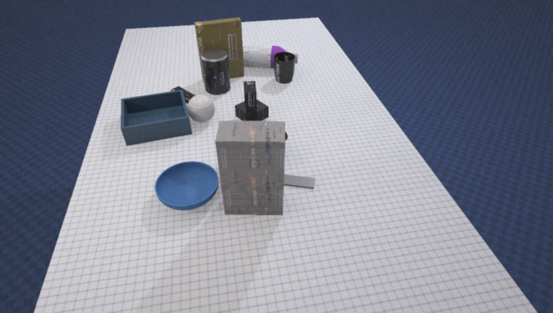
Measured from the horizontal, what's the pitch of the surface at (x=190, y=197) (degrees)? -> 0
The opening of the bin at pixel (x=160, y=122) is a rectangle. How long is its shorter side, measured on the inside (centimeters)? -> 11.9
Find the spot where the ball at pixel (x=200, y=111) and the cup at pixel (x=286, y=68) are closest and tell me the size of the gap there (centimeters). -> 23.8
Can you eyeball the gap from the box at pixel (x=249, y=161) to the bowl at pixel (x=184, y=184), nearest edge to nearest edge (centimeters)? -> 1.6
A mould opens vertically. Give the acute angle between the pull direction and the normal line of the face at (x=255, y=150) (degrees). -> 90
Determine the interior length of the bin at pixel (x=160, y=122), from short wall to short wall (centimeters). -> 14.0
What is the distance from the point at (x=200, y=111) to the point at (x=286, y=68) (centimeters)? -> 30.5
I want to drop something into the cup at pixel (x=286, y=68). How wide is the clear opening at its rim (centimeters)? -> 6.1
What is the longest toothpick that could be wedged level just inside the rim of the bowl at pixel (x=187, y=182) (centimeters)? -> 11.9
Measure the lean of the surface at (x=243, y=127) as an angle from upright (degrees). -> 90
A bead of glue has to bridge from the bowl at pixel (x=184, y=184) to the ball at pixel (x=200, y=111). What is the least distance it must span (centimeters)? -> 16.5
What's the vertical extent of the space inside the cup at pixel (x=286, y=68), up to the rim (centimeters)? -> 6.8
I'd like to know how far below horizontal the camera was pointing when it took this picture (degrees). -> 41
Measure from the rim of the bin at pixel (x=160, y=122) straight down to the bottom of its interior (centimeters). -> 4.3
